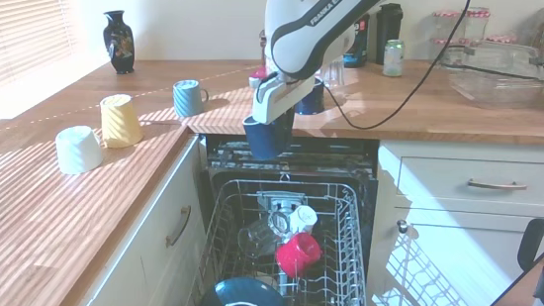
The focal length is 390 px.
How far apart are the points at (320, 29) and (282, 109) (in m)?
0.255
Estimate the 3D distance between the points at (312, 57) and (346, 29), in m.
0.071
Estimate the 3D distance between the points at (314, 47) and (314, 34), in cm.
2.1
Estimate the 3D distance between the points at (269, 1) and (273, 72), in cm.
14.2
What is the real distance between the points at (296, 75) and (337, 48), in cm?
9.2
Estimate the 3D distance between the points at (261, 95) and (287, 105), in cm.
9.1
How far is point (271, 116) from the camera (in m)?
0.807
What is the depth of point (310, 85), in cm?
90.6
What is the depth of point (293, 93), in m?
0.853
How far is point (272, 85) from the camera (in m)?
0.794
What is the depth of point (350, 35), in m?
0.713
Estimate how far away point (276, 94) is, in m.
0.799
